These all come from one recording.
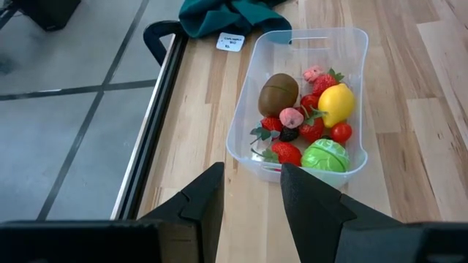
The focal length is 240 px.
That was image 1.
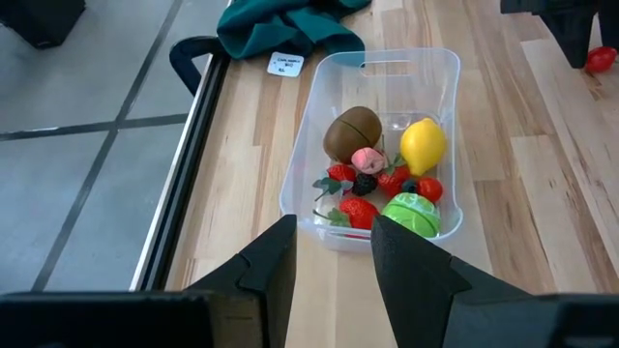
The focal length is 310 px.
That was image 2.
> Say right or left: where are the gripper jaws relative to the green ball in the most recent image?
Left.
